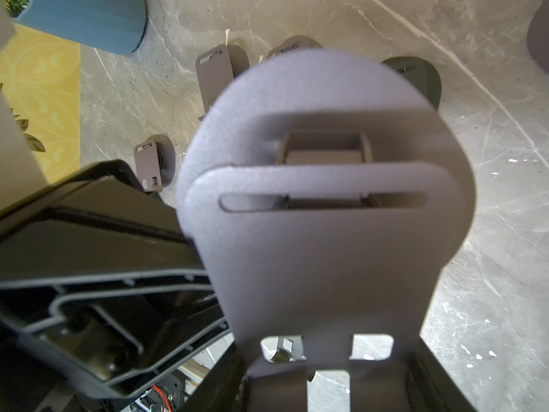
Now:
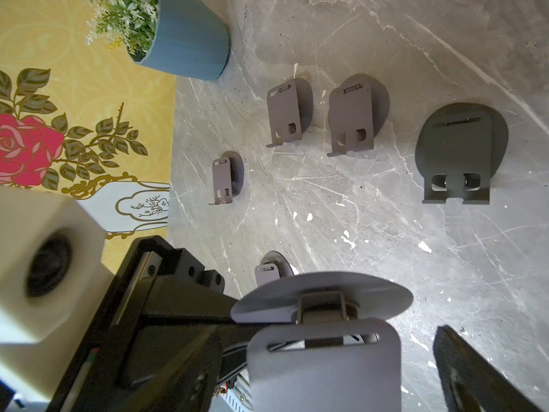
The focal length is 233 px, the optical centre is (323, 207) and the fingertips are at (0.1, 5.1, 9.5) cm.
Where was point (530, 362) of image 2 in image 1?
[480, 298]
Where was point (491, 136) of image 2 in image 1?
[426, 81]
